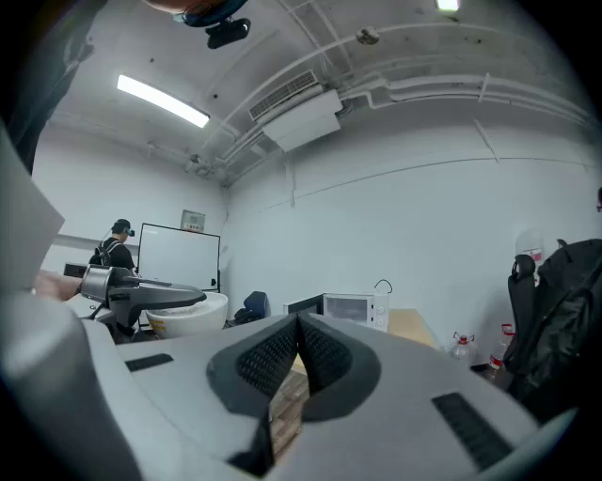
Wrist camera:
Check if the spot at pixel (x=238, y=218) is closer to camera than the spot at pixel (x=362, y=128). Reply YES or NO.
NO
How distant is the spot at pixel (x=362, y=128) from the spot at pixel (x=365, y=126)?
approximately 0.05m
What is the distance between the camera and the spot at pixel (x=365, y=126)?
approximately 1.43m
